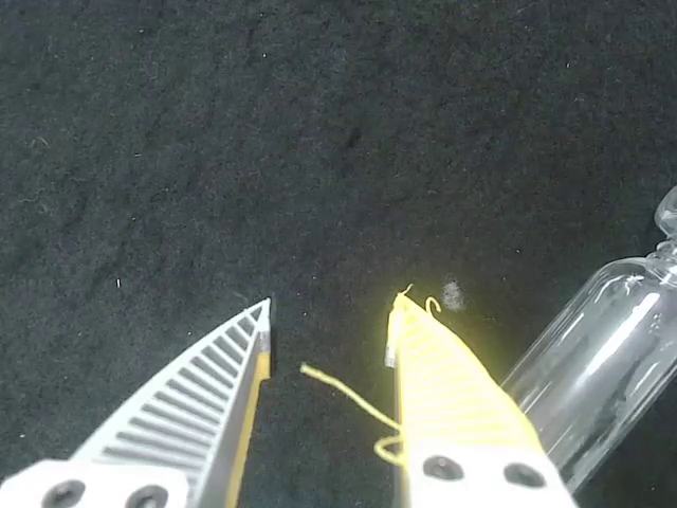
Between the spot at pixel (536, 162) and the spot at pixel (670, 303), which is further from where the shot was taken? Format: JSON
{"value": "spot at pixel (536, 162)"}
Give me the depth of the spot at pixel (575, 468). Give it in mm. Format: JSON
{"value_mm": 164}
depth from camera for the spot at pixel (396, 157)
Give it in mm. Format: JSON
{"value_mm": 196}
Need depth of the spot at pixel (213, 468) from the camera. Give it in mm. Format: JSON
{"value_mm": 80}
Please tell me the depth of the spot at pixel (511, 38) as seen from the camera. Give it in mm. Format: JSON
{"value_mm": 200}
Where along the depth axis is the spot at pixel (40, 264), counting from the camera in mm? Format: JSON
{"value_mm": 196}
